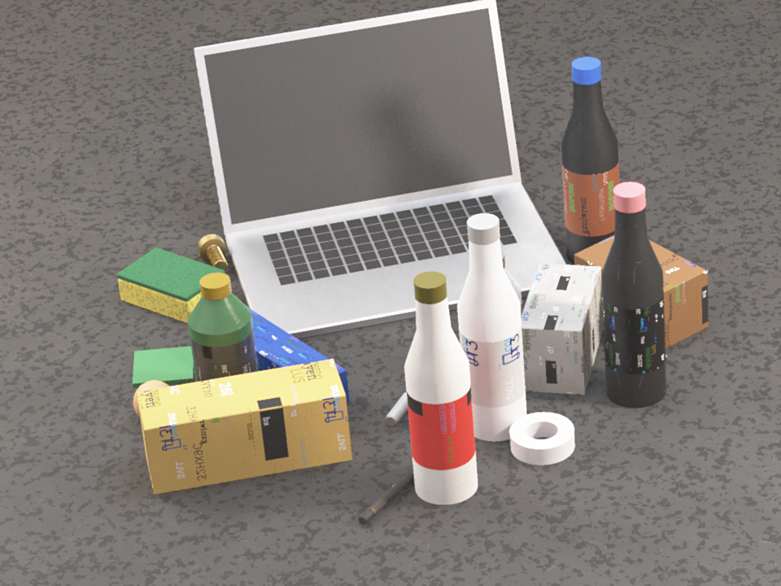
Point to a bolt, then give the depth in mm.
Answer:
(213, 251), 2914 mm

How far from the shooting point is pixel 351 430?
8.645ft

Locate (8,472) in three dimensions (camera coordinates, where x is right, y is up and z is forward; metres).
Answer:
(-0.376, -0.177, 2.619)

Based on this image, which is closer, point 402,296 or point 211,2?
point 402,296

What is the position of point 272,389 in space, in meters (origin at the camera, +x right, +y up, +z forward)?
(-0.114, -0.093, 2.570)

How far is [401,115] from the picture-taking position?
9.772 ft

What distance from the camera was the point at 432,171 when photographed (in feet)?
9.82

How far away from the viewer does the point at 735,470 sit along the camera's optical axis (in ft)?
8.29

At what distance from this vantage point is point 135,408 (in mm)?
2660

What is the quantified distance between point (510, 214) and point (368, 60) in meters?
0.23

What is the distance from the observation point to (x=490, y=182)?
118.47 inches

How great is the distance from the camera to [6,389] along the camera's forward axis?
2.75 metres

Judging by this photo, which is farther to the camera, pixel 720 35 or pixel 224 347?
pixel 720 35

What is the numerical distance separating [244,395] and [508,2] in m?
1.04

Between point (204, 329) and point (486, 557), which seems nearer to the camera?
point (486, 557)

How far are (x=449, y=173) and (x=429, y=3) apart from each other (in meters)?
0.52

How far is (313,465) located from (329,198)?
1.571ft

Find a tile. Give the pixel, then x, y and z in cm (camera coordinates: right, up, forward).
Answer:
[163, 366], at (-23.4, -7.6, 275.3)

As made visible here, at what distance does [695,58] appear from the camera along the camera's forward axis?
3.27m
